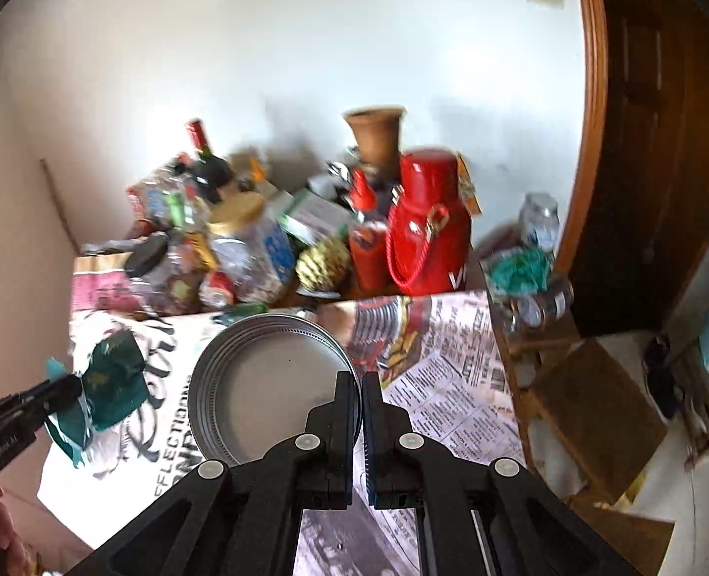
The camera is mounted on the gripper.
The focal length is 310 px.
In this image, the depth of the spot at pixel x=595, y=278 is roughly 117.9 centimeters.
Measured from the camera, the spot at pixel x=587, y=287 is 119.8 centimeters away.
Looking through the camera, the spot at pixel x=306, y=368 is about 12.7 centimeters away.
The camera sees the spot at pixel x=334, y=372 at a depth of 12.5 centimeters.
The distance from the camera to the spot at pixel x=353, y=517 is 23.3 centimeters.
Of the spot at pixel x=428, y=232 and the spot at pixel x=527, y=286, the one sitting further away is the spot at pixel x=527, y=286.
